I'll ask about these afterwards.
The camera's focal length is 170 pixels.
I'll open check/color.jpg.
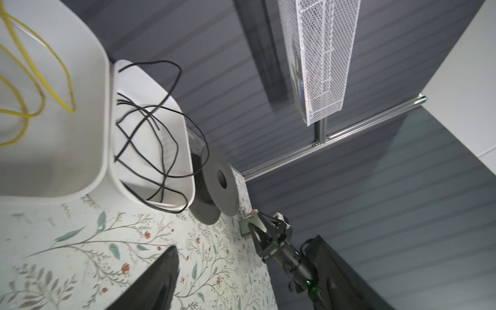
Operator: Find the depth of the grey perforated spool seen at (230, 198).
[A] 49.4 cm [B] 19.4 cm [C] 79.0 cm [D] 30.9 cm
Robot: [A] 49.4 cm
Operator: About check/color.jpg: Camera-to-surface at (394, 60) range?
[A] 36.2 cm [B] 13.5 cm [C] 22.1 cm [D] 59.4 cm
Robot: [D] 59.4 cm
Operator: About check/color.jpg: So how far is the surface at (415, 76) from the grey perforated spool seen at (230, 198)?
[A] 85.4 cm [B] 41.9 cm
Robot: [A] 85.4 cm
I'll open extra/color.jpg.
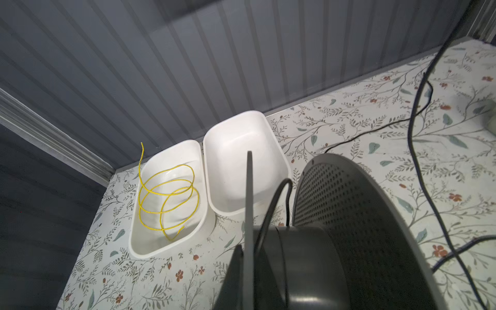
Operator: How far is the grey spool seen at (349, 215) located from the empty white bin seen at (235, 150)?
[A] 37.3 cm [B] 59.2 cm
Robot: [A] 37.3 cm
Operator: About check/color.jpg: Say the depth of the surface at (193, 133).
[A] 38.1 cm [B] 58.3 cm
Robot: [B] 58.3 cm
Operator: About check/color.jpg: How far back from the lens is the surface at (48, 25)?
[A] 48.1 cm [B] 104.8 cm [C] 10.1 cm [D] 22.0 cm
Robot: [D] 22.0 cm
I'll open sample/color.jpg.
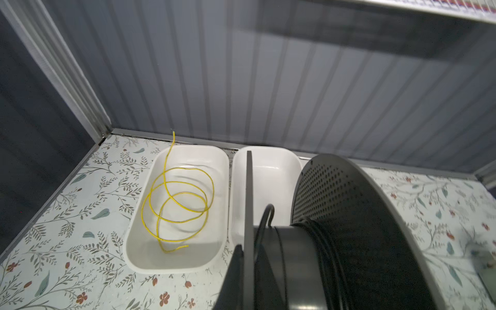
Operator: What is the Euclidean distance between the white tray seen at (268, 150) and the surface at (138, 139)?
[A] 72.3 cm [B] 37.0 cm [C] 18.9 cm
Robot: [B] 37.0 cm
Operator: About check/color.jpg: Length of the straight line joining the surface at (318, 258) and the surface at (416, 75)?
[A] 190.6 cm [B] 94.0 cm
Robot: [B] 94.0 cm
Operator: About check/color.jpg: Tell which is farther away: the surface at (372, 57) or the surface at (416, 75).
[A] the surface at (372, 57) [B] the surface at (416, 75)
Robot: [B] the surface at (416, 75)
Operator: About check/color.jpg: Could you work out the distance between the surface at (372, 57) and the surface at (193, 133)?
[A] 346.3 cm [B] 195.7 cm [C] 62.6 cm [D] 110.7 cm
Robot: [C] 62.6 cm
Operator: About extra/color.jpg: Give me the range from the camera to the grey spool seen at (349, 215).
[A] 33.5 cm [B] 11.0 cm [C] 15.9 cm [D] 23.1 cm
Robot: [B] 11.0 cm
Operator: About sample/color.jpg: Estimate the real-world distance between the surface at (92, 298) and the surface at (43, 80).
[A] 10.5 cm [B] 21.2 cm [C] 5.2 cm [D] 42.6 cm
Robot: [D] 42.6 cm
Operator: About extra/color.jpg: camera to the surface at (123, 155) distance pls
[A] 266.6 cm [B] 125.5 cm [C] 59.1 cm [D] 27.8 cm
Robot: [C] 59.1 cm
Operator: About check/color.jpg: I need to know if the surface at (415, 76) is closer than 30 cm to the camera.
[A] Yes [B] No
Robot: [B] No
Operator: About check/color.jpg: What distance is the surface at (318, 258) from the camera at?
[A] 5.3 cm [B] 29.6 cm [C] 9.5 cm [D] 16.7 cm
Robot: [C] 9.5 cm
